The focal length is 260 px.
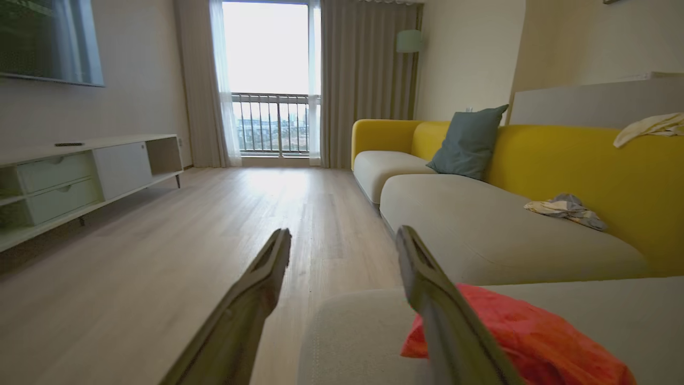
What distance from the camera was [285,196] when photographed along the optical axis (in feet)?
7.668

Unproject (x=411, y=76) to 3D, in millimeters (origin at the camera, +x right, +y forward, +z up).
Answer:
(935, 3509, 1549)

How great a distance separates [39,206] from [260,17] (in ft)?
10.093

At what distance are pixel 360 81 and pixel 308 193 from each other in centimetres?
188.0

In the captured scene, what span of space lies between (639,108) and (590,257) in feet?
2.545

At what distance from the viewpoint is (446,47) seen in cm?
271.9

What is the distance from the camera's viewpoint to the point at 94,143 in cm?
165.5

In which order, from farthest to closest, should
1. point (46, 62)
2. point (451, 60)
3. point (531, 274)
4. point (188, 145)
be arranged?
1. point (188, 145)
2. point (451, 60)
3. point (46, 62)
4. point (531, 274)

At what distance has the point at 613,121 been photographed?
1.076 metres

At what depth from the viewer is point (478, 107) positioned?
7.176 feet

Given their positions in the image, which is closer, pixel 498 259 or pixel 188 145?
pixel 498 259

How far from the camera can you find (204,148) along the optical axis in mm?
3450

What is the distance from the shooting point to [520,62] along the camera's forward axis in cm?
175.6

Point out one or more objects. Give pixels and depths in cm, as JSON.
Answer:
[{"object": "yellow sofa", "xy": [577, 161], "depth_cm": 99.8}]

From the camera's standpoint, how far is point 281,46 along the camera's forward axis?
3.382 meters

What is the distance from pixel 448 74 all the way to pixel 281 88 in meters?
2.080

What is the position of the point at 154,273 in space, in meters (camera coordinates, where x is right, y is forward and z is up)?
(-0.839, 1.188, -0.358)

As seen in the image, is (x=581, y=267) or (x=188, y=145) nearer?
(x=581, y=267)
